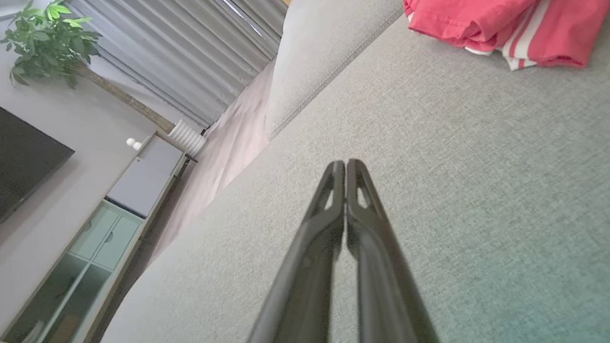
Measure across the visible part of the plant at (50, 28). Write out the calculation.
Real size ≈ 67.9 cm
Edge pixels: (47, 76), (52, 1)
Size in pixels = sqrt((52 - 47)^2 + (76 - 1)^2) = 75 px
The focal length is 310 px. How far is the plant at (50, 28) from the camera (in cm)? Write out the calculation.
Depth = focal length * real size / size in pixels = 310 * 67.9 / 75 = 280.7 cm
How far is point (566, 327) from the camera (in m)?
0.112
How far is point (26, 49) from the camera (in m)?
2.495
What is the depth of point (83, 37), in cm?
271.5
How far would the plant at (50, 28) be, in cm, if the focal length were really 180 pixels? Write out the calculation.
Depth = focal length * real size / size in pixels = 180 * 67.9 / 75 = 163.0 cm
